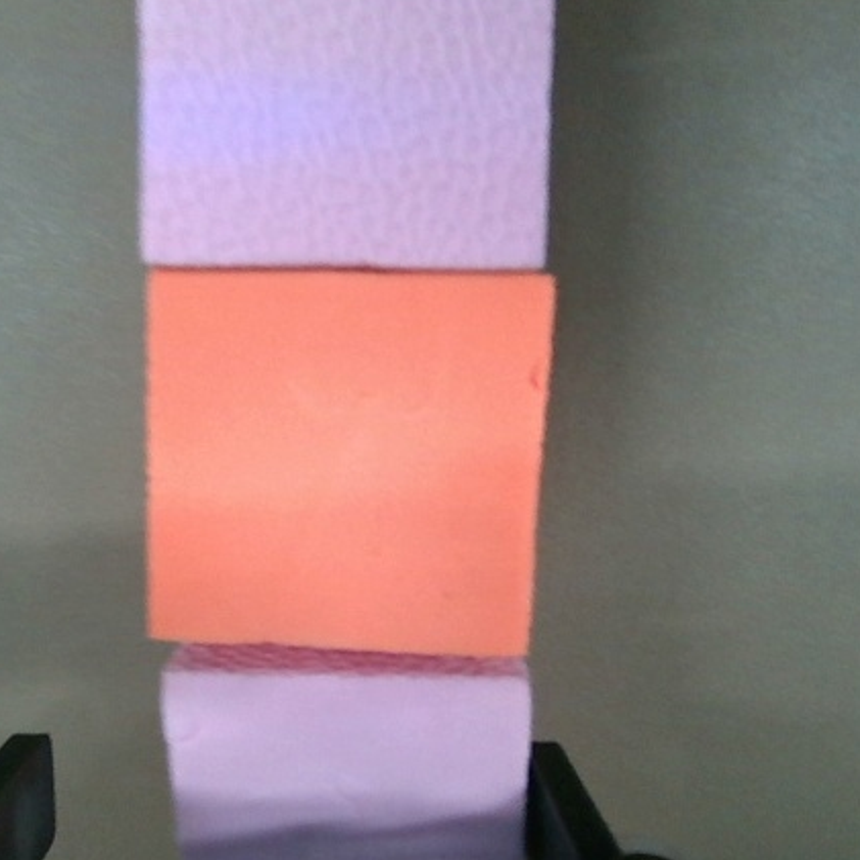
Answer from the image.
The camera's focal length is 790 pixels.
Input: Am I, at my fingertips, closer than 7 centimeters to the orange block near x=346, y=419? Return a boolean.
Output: false
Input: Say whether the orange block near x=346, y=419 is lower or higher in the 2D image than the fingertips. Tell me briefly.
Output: In the 2D image, the orange block near x=346, y=419 appears higher than the fingertips.
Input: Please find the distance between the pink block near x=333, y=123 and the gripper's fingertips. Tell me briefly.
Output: The distance separating the pink block near x=333, y=123 from the fingertips is 12.5 centimeters.
